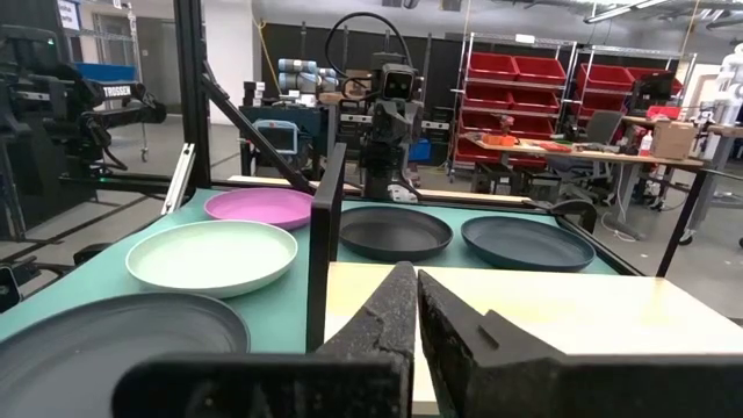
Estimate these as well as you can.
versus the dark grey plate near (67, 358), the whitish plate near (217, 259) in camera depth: farther
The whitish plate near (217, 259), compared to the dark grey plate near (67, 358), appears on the right side in the image.
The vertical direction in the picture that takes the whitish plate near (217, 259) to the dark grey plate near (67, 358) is down.
